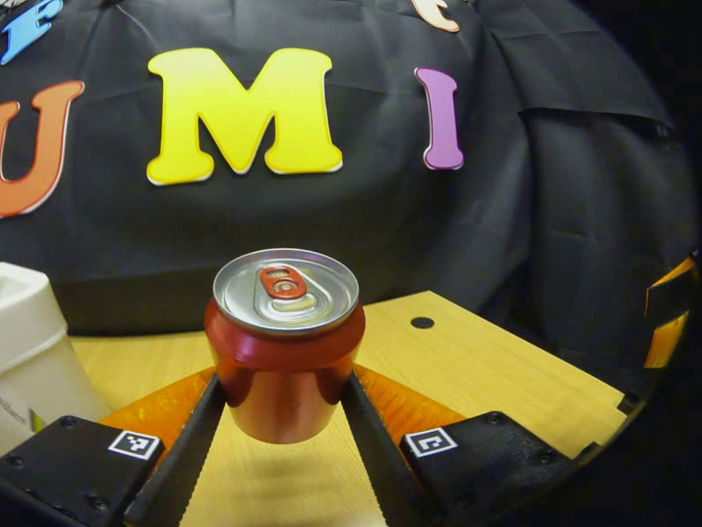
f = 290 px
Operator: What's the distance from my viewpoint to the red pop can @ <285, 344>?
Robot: approximately 0.087 m
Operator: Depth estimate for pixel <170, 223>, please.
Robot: approximately 0.401 m
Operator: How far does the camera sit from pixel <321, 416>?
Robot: approximately 0.120 m
